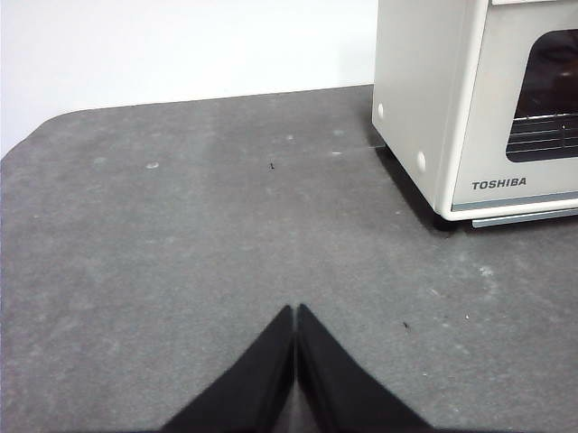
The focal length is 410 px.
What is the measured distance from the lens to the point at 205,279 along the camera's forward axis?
0.32m

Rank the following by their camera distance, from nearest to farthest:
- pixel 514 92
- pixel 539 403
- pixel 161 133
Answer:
pixel 539 403 < pixel 514 92 < pixel 161 133

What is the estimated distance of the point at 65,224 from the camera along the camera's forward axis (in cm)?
39.8

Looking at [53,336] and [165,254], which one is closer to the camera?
[53,336]

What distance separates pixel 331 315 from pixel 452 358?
0.08 meters

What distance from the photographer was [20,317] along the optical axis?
0.30m

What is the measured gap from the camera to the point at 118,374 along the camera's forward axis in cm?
25.1

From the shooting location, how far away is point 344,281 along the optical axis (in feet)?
1.01

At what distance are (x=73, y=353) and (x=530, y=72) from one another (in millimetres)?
344

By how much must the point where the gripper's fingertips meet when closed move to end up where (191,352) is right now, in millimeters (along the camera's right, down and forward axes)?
(-68, 57, 139)

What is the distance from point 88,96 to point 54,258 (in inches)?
16.49

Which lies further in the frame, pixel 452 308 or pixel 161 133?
pixel 161 133

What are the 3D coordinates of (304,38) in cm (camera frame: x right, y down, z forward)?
(1.4, -29.2, 67.2)

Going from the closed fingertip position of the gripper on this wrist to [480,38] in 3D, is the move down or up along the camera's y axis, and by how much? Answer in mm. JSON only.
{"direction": "up", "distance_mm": 137}

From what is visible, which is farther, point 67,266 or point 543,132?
point 67,266

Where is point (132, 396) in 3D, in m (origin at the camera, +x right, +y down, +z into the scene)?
(-0.094, 0.104, 0.238)

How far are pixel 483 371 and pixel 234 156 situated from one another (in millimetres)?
364

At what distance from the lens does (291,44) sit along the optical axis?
67.4 cm

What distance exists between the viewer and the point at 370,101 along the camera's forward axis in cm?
65.1

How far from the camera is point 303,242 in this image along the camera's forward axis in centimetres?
35.2

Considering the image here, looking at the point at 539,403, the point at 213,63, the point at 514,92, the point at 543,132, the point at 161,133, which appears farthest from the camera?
the point at 213,63

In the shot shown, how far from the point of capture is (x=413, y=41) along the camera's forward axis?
13.18 inches

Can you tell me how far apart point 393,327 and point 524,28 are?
201 mm

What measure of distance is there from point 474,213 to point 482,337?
102 millimetres

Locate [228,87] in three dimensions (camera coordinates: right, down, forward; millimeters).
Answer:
(-115, -220, 698)

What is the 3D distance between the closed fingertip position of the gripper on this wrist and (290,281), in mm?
190

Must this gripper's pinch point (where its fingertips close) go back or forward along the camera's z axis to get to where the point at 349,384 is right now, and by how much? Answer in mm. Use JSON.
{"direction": "back", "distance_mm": 46}
